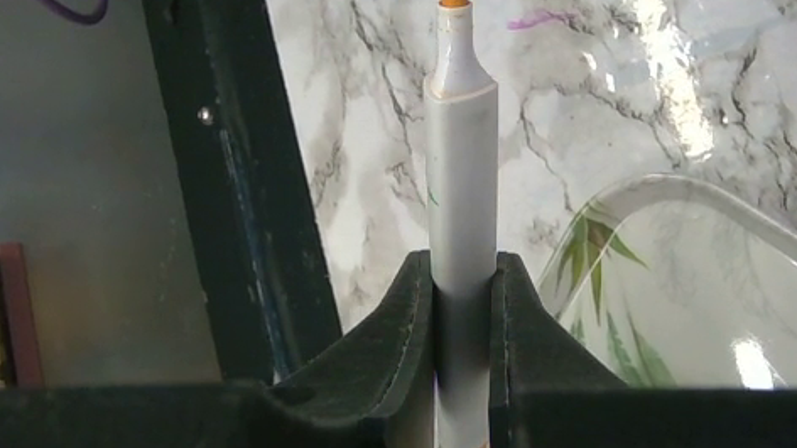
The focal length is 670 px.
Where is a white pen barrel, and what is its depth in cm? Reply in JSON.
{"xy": [461, 122], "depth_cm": 10.8}
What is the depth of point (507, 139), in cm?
29.3
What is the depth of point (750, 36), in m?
0.232
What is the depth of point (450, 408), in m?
0.130
